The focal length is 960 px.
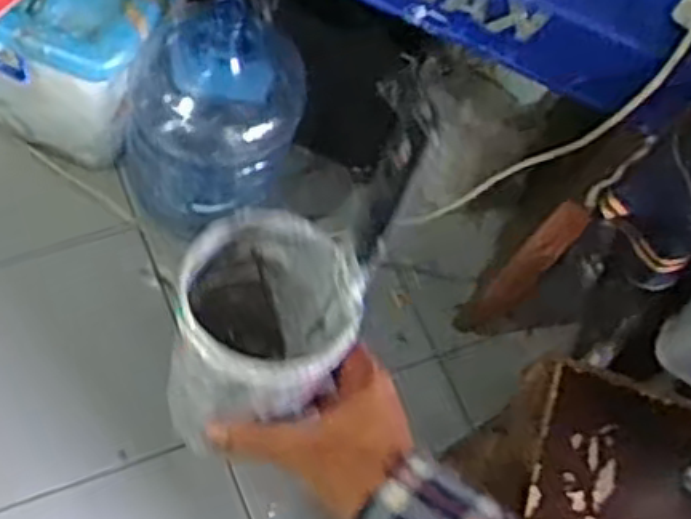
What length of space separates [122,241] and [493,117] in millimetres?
764

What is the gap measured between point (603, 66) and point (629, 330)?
0.529m

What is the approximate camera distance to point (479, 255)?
1.807m

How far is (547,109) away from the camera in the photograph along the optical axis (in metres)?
1.567

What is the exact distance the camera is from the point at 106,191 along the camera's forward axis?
1777 mm

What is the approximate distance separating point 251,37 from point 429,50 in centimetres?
27.4

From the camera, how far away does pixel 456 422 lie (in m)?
1.801

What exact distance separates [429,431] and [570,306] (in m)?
0.342

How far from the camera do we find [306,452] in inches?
21.60

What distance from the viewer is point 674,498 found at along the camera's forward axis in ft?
4.065

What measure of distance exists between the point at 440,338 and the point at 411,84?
1.726ft

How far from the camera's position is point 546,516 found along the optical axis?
3.774 ft

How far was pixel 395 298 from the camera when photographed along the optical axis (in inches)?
68.49

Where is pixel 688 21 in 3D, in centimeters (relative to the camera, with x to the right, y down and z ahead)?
(35.1, -24.9, 109.2)

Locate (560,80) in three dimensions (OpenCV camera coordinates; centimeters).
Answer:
(23.3, -20.0, 114.3)

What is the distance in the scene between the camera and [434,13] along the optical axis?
3.690 ft

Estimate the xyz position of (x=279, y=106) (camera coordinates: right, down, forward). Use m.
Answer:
(-0.119, -0.248, 1.579)
